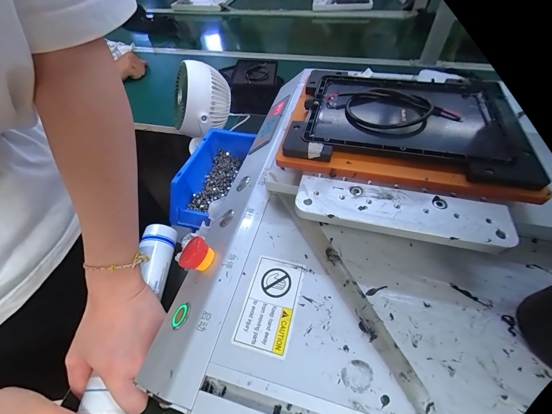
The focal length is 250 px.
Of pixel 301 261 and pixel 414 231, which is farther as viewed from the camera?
pixel 301 261

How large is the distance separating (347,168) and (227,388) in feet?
0.578

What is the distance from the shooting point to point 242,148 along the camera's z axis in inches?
18.19

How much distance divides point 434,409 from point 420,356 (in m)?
0.027

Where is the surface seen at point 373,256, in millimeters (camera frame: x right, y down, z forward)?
(79, 40, 203)

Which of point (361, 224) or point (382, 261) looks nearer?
point (361, 224)

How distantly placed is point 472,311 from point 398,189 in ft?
0.323

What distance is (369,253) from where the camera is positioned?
0.669 feet

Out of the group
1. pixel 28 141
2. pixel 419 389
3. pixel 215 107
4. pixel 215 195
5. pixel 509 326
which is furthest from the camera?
pixel 215 107

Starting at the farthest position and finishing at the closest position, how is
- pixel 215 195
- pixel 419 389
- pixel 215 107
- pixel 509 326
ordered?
pixel 215 107 > pixel 215 195 > pixel 509 326 > pixel 419 389

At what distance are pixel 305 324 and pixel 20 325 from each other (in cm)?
37.8

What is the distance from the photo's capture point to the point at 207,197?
437mm

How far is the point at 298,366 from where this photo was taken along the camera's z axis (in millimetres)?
161

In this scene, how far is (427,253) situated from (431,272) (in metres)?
0.017

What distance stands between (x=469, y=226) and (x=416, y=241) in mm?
42

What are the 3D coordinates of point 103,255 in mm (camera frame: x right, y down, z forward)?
(-171, 48, 247)

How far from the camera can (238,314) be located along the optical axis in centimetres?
18.2

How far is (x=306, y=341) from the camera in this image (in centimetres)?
16.9

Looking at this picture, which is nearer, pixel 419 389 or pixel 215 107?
pixel 419 389

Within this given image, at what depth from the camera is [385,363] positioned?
15.8cm

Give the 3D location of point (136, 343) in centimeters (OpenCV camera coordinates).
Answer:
(-14.5, 14.1, 25.8)

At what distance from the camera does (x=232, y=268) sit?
0.205m

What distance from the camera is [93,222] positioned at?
0.789 feet
